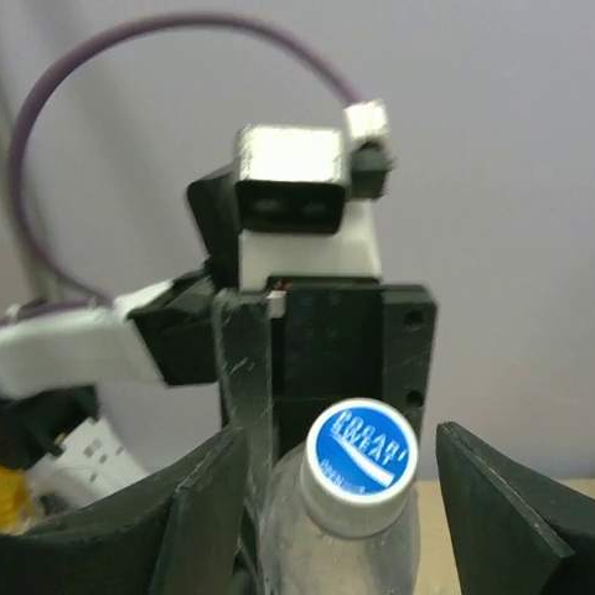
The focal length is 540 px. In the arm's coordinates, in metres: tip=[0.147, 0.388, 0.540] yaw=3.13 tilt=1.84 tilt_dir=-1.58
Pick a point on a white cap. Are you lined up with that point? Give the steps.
White cap: at (360, 450)
Where the gripper would land if lowered vertically: (343, 435)
Offset right in the picture ≈ 0.005 m
Offset up in the picture ≈ -0.007 m
Picture right, in the arm's axes = (cos(yaw), sin(yaw)) = (cos(3.13), sin(3.13)) = (-1.000, 0.012)
Picture up, in the arm's axes = (-sin(yaw), cos(yaw)) = (-0.012, -1.000)
Move = offset right × picture right + offset up × picture up = 0.005 × (-1.000, 0.012) + (-0.007) × (-0.012, -1.000) = (-0.005, 0.007) m
Goal = tip + move = (0.147, 0.388) + (-0.005, 0.007) = (0.142, 0.395) m
Distance to move = √((-0.005)² + 0.007²) = 0.009 m
Lined up (within 0.02 m)? 0.009 < 0.02, so yes
